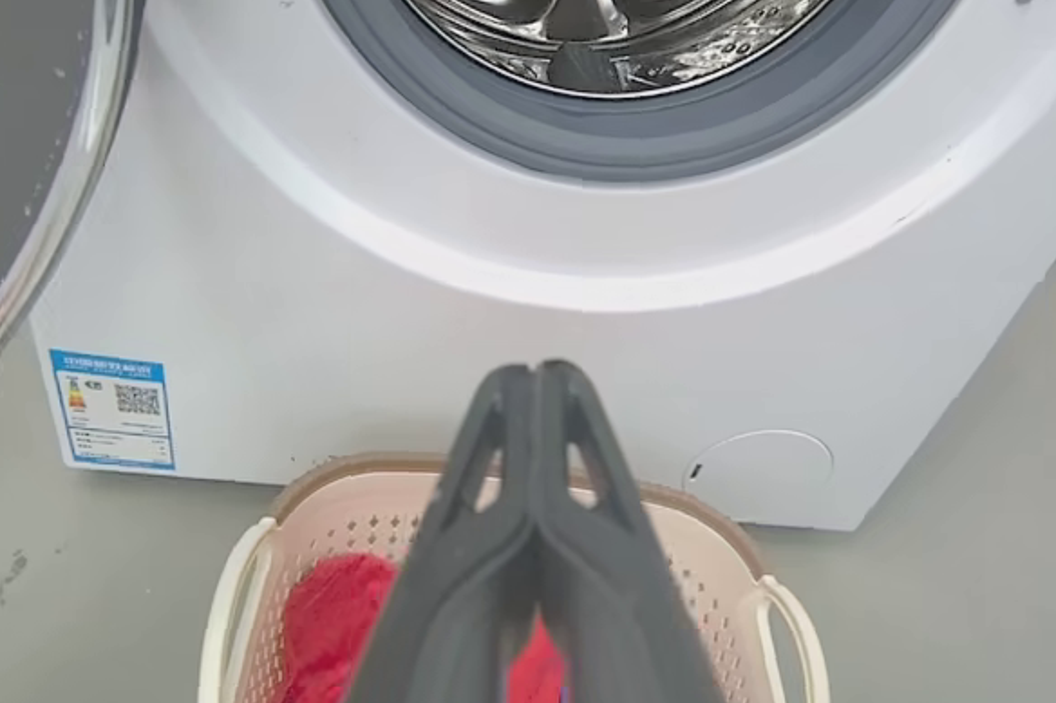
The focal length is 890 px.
[request] Find the true width of the label seen at (113,387). Answer in cm. Don't use digits.
[reply] Seven centimetres.
[request] Tell me the distance from the camera to the label seen at (113,387). Answer in cm. Don't use digits.
[reply] Fifty-seven centimetres.
